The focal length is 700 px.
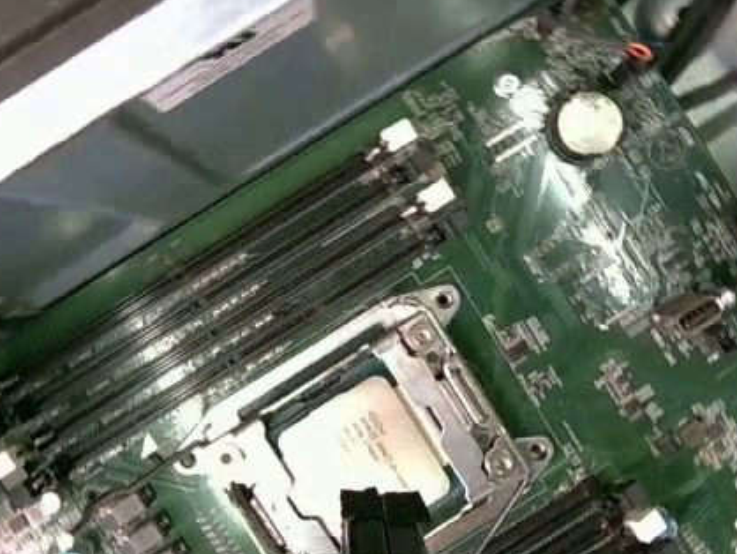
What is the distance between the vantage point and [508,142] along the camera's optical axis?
0.219 m

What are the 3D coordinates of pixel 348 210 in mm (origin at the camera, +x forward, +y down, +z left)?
(213, -20, 6)

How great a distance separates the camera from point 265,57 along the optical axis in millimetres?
120

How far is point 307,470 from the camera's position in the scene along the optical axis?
0.212 metres

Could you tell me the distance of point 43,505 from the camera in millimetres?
208

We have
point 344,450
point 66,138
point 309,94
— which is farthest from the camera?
point 344,450

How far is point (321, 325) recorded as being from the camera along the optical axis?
0.217 m

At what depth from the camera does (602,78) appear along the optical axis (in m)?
0.220

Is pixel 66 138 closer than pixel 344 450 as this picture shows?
Yes

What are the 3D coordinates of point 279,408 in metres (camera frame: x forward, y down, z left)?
(0.214, 0.040, 0.027)

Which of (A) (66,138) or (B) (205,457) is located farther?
(B) (205,457)

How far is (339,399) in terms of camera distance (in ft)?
0.691

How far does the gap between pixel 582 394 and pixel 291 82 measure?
138 millimetres

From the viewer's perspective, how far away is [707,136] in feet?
0.777

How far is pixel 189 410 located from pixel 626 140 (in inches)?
6.34

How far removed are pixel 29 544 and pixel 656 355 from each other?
0.206 meters

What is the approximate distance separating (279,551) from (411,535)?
0.095m

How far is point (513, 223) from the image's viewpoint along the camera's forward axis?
22.0cm

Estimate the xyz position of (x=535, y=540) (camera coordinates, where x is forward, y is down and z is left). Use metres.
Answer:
(0.221, 0.081, -0.051)

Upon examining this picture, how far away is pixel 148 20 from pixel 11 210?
6.8 cm

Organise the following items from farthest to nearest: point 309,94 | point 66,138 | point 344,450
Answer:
point 344,450 → point 309,94 → point 66,138

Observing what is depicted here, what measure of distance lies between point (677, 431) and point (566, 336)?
4.7cm
